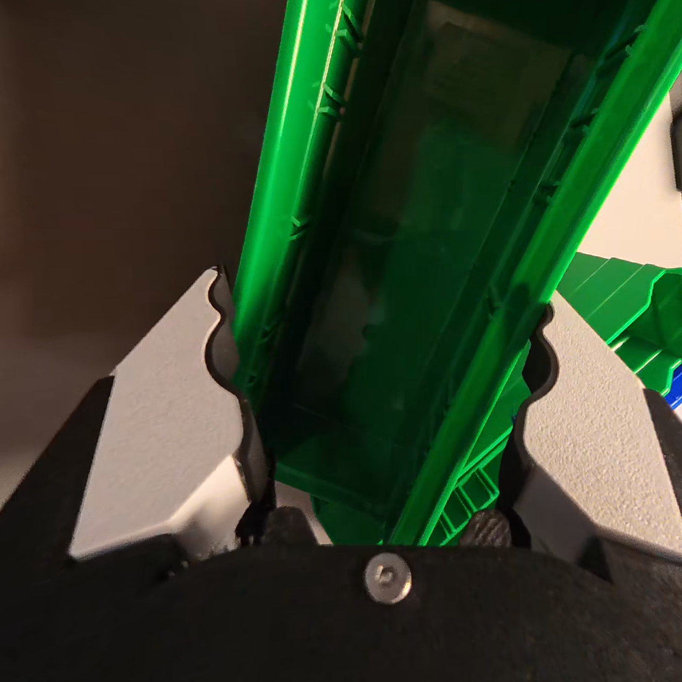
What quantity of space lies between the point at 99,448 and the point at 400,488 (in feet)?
0.488

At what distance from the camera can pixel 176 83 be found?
7.64 inches

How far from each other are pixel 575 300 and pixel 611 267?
37 millimetres

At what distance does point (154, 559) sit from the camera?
0.204ft

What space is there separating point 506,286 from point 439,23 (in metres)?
0.123

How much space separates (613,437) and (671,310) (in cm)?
26.9

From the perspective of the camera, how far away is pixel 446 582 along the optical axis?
0.052 metres

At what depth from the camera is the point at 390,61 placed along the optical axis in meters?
0.161

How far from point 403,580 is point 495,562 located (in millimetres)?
13

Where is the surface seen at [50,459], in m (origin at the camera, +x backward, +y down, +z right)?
(-0.077, 0.020, -0.049)

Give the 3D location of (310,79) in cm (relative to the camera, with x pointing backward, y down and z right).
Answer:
(-11.2, -7.8, -0.8)

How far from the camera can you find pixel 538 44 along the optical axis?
0.150 m

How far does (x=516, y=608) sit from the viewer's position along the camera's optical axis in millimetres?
49

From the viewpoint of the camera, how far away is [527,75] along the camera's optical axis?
0.154m

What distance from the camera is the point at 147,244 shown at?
227 mm

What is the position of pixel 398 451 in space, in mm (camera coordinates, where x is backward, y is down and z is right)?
(-210, 57, 33)

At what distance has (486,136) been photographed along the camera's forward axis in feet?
0.546

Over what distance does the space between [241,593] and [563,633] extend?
0.039 metres
